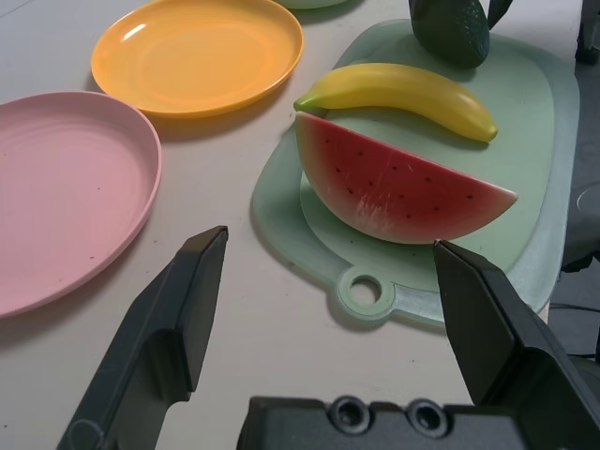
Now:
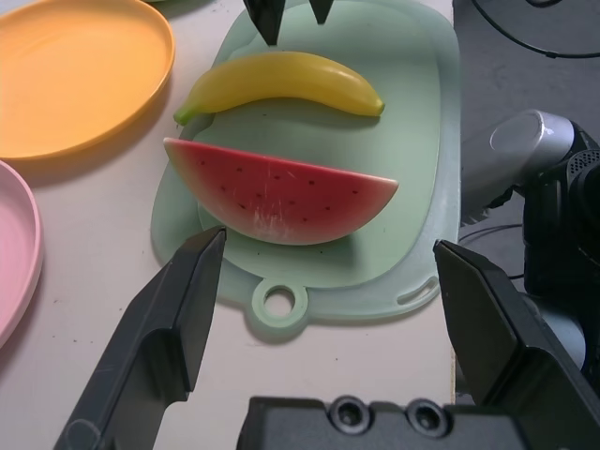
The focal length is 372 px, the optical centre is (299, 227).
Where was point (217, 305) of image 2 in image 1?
[302, 282]
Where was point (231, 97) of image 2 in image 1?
[347, 98]
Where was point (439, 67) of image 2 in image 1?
[558, 108]
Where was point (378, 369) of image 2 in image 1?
[454, 381]
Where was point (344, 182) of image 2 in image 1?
[462, 185]
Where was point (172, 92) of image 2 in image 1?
[289, 87]
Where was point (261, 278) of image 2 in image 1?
[350, 265]
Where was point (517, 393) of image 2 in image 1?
on the gripper
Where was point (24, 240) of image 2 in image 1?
[141, 183]
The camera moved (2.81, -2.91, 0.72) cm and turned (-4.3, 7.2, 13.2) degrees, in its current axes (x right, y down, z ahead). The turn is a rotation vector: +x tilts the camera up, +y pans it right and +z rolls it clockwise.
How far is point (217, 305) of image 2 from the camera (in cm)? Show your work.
Same point in image 1: (302, 282)
Lens distortion: small
Without the rotation = (302, 282) rotated by (4.3, -7.2, -13.2) degrees = (265, 257)
Disparity in x = 265 − 217 = 48 px
Pixels from centre = 265 − 299 = -34 px
Depth = (focal length × move right − pixels from centre × move ahead) ÷ disparity = (372 × 2.81 − (-34) × 0.72) ÷ 48 = (1045.32 − (-24.48)) ÷ 48 = 1069.8 ÷ 48 = 22.3 cm
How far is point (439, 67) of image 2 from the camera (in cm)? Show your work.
Same point in image 1: (558, 108)
Lens distortion: small
Without the rotation = (558, 108) rotated by (4.3, -7.2, -13.2) degrees = (466, 37)
Disparity in y = 37 − 67 = -30 px
Pixels from centre = 37 − 227 = -190 px
Depth = (focal length × move down − pixels from centre × move ahead) ÷ disparity = (372 × (-2.91) − (-190) × 0.72) ÷ (-30) = (-1082.52 − (-136.8)) ÷ (-30) = -945.72 ÷ (-30) = 31.5 cm
